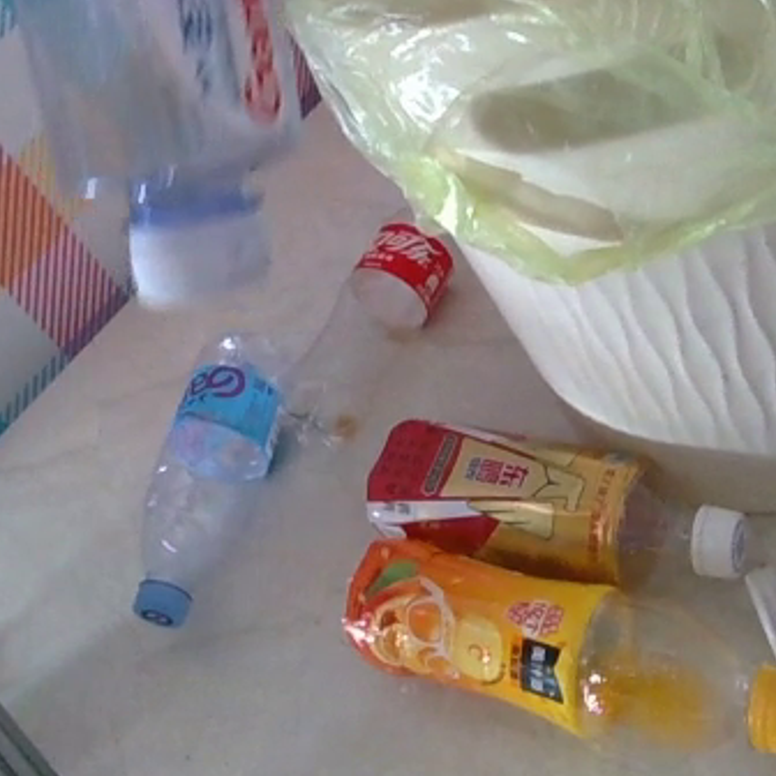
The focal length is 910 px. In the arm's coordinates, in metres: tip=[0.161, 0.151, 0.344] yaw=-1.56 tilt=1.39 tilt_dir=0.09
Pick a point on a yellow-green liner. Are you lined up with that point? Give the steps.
Yellow-green liner: pixel (629, 109)
Where the gripper would land if lowered straight down: below the picture
Gap right in the picture ≈ 0.058 m
Gap up in the picture ≈ 0.195 m
Picture right, in the arm's axes = (cos(yaw), sin(yaw)) = (cos(-1.56), sin(-1.56)) = (0.011, -1.000)
Picture up, in the arm's axes = (-sin(yaw), cos(yaw)) = (1.000, 0.011)
Move = gap right · picture right + gap up · picture up = 0.058 · (0.011, -1.000) + 0.195 · (1.000, 0.011) = (0.196, -0.056) m
Target = tip + move = (0.161, 0.151) + (0.196, -0.056) = (0.357, 0.095) m
Distance to move = √(0.196² + (-0.056)²) = 0.204 m
Lined up (within 0.02 m)? 0.204 ≥ 0.02, so no
